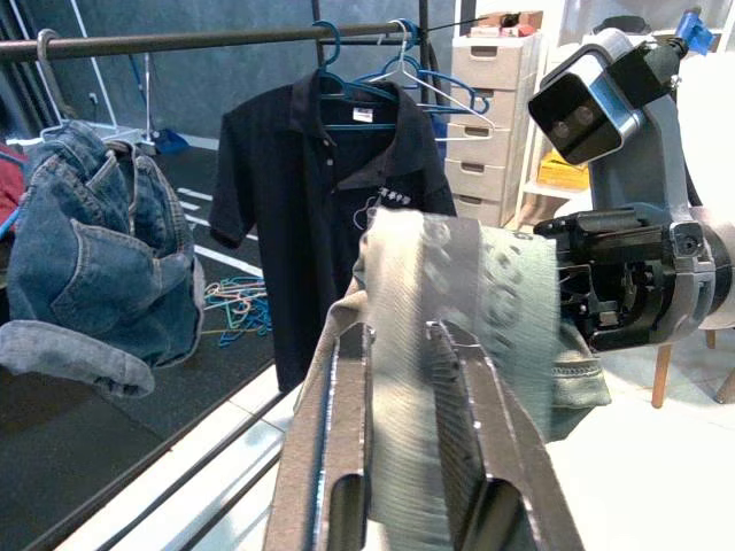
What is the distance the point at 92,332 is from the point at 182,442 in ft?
2.316

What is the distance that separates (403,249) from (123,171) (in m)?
0.509

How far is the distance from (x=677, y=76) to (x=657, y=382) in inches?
45.08

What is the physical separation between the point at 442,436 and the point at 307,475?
0.100 feet

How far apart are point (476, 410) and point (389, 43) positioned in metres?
0.916

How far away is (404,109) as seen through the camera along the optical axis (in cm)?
75.1

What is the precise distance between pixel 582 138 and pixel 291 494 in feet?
0.644

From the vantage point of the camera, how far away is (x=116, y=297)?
16.80 inches

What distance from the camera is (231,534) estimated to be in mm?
857

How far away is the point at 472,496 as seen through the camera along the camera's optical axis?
6.8 cm

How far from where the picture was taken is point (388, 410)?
120 millimetres

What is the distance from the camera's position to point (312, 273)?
0.826 m

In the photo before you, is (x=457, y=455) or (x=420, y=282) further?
(x=420, y=282)

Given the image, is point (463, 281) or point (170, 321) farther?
point (170, 321)

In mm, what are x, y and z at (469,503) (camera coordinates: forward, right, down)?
(69, 15, 35)

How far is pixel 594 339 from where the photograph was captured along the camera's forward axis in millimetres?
181

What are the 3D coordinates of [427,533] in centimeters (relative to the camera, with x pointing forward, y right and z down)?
(10.7, 1.3, 6.2)

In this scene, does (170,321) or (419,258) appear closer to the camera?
(419,258)

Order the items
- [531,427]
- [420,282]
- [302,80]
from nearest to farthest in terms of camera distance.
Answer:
[531,427], [420,282], [302,80]

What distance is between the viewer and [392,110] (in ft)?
2.512

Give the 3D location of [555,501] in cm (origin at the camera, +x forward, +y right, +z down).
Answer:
(6.4, 2.6, 3.2)

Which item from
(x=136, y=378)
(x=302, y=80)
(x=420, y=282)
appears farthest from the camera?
(x=302, y=80)

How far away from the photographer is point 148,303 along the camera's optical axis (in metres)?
0.473
